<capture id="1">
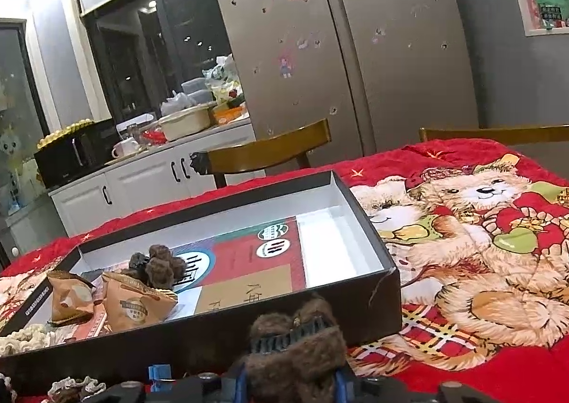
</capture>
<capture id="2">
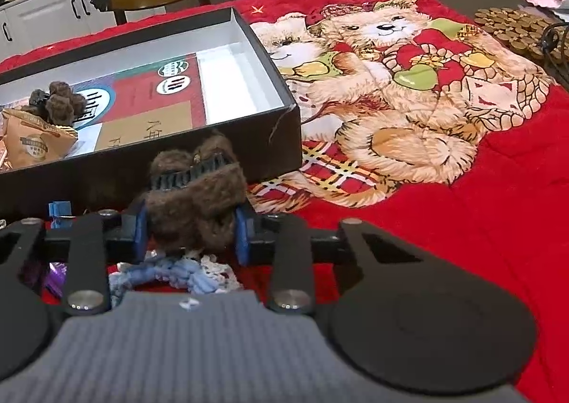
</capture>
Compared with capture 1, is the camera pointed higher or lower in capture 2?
lower
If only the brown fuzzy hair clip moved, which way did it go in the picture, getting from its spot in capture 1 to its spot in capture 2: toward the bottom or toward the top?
toward the top
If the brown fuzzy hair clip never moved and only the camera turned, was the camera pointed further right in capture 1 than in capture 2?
no
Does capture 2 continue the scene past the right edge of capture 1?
yes
